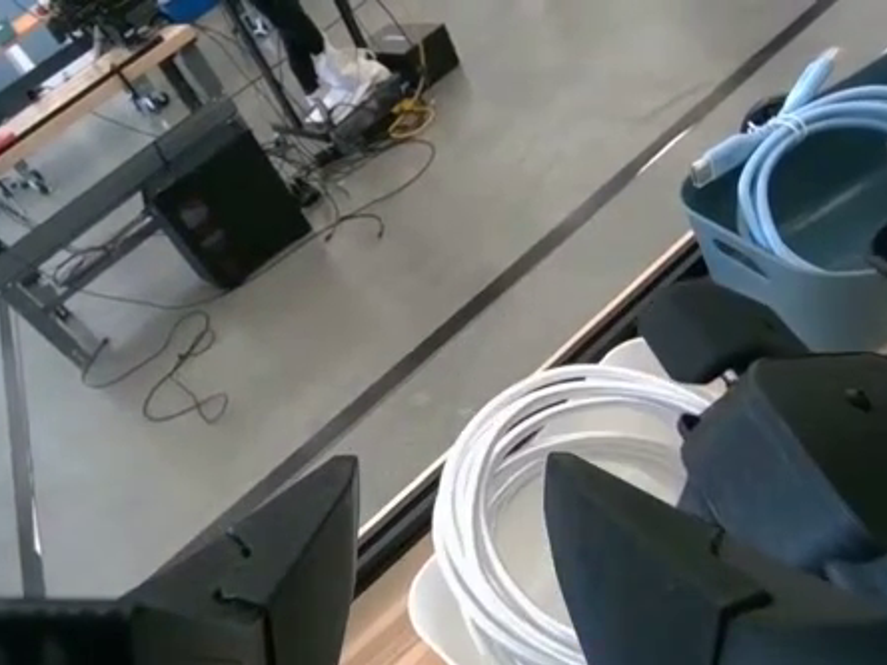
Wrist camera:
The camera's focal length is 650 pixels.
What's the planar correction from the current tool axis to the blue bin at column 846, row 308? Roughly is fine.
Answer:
right: 231 millimeters, then down: 32 millimeters
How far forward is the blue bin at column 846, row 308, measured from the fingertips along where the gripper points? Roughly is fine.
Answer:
~233 millimeters
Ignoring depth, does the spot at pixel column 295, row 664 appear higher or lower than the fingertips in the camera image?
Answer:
lower
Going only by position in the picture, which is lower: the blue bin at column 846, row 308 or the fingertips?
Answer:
the fingertips
